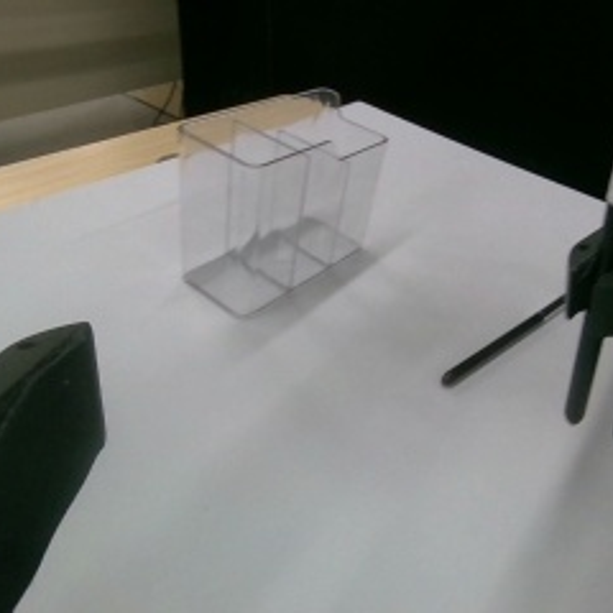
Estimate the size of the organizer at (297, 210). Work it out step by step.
Actual span ≈ 12.2 cm
Edge pixels: (282, 98), (286, 293)
Span in pixels = √((286 - 282)² + (293 - 98)²) = 195 px
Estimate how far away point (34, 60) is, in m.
1.367
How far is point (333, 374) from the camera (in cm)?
30.8
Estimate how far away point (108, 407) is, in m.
0.271
